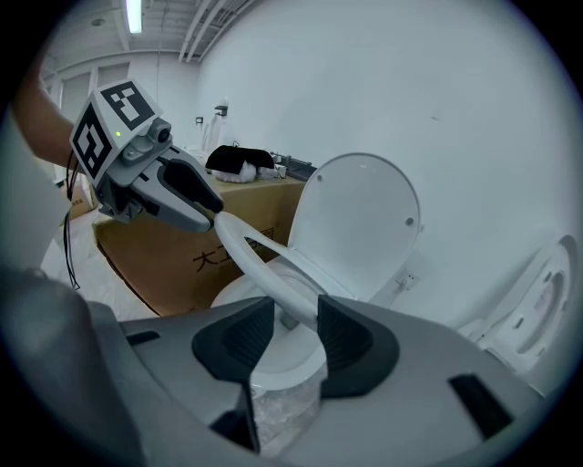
The actual distance between the surface at (235, 142) and the surface at (304, 251) is close to 119.1 cm.
Of the pair the surface at (311, 103) and the surface at (385, 192), the one farther out is the surface at (311, 103).
The actual distance between the surface at (385, 192) and the surface at (384, 133) is close to 31.2 cm.
The image puts the surface at (235, 142) at a depth of 107.2 cm.
